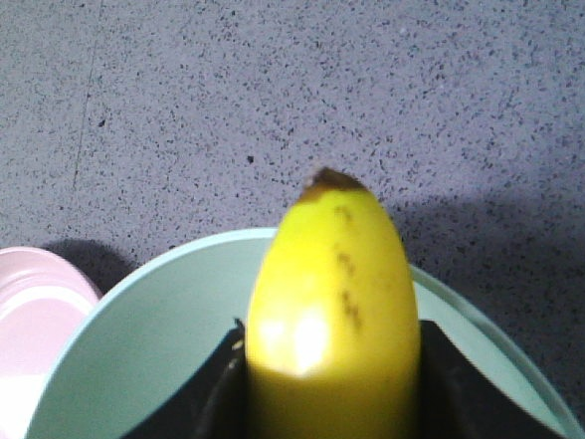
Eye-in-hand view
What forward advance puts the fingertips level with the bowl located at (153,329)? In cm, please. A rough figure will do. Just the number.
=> 7
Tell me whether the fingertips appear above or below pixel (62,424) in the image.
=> above
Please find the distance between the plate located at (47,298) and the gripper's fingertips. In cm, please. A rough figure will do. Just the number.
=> 27
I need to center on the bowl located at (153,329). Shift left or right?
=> left
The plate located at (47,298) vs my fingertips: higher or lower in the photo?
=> higher
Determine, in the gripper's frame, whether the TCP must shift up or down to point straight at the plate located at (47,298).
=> down
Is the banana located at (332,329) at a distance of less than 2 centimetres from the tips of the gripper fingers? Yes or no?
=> no
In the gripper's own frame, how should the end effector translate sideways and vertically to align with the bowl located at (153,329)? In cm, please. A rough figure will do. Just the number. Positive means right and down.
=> (-7, 4)
